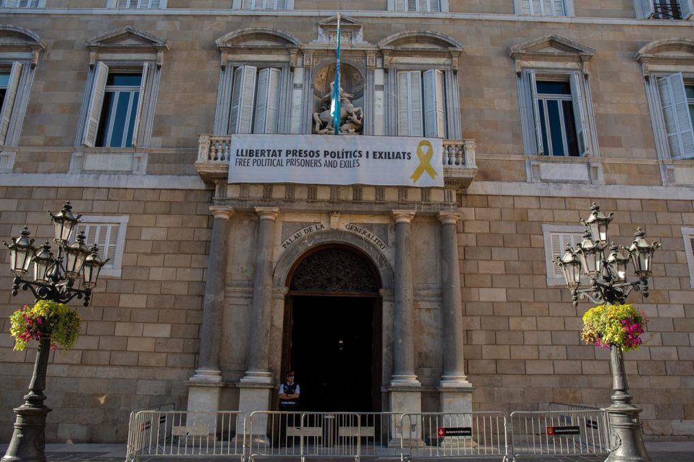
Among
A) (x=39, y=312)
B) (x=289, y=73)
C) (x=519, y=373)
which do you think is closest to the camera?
(x=39, y=312)

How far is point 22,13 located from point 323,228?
1228cm

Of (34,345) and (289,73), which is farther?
(289,73)

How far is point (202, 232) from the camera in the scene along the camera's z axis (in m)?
14.5

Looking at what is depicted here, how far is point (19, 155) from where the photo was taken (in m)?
15.3

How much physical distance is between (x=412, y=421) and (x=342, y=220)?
5392mm

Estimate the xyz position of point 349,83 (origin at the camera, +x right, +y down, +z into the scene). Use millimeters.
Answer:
(64, -4638, 16472)

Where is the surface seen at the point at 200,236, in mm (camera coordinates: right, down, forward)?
(-4063, 144, 14473)

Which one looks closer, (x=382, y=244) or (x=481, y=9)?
(x=382, y=244)

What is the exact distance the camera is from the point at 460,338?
13.1m

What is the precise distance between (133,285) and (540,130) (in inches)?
494

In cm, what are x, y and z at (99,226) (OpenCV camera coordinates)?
(-693, -12, 1463)

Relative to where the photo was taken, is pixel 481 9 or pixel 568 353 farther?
pixel 481 9

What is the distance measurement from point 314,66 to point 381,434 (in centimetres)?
1081

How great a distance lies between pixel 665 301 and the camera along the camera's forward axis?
14.2 m

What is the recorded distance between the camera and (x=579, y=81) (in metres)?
16.2

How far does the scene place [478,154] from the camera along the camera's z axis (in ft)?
50.4

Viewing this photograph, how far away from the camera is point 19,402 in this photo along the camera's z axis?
1317 centimetres

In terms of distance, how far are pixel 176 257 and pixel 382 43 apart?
29.2 ft

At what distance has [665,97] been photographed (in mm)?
16176

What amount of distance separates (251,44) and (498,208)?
9060mm

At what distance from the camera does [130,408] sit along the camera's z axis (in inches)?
520

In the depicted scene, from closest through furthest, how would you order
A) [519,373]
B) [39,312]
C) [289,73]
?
[39,312] → [519,373] → [289,73]
